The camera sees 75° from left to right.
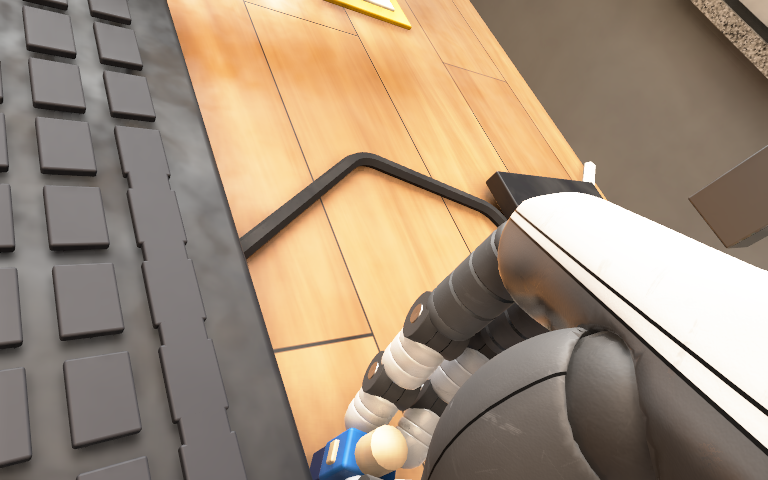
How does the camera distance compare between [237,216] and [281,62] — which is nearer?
[237,216]

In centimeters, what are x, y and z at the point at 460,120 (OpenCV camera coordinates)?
(8.5, -13.3, 55.3)

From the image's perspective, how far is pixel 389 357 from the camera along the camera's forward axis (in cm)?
21.6

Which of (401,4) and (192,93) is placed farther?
(401,4)

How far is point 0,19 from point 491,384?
1.043 ft

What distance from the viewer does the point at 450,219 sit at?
0.432 meters

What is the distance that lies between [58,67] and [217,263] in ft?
0.447

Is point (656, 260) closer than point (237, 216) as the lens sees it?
Yes

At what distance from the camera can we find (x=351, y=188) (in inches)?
15.10

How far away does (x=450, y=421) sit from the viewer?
11.5 cm

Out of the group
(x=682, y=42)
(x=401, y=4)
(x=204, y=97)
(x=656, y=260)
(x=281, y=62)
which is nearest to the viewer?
(x=656, y=260)

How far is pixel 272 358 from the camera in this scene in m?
0.242

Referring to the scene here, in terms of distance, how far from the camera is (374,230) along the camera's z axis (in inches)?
14.57

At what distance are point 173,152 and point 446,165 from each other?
0.269 m

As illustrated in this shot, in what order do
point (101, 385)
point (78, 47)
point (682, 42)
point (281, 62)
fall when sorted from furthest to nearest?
point (682, 42) → point (281, 62) → point (78, 47) → point (101, 385)

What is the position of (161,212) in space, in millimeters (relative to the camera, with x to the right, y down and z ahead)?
(-111, -14, 248)

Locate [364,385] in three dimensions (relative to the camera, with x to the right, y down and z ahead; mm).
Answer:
(-9, 66, 226)

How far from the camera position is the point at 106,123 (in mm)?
267

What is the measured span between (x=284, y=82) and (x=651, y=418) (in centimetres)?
39.1

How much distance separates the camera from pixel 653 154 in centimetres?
165.0

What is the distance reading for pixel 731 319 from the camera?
0.263 ft

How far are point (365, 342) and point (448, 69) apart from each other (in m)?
0.423
